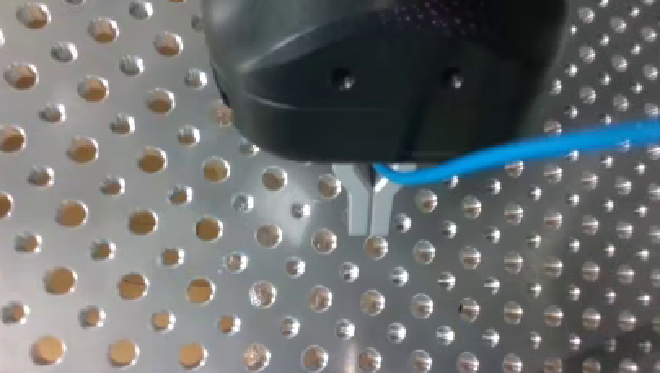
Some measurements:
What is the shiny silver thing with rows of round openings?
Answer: It is a perforated metal surface.
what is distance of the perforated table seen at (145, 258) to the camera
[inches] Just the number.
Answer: 6.1
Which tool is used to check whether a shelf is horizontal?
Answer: A spirit level
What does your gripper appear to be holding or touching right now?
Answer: A blue cable appears to be held between the gripper's fingers.
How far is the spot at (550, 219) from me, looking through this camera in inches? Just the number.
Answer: 8.2
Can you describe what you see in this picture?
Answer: A dark gripper with light grey fingers and a bright blue cable at their tips is seen above a shiny metal surface full of round holes.
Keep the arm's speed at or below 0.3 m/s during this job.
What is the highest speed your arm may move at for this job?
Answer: 0.3 m/s
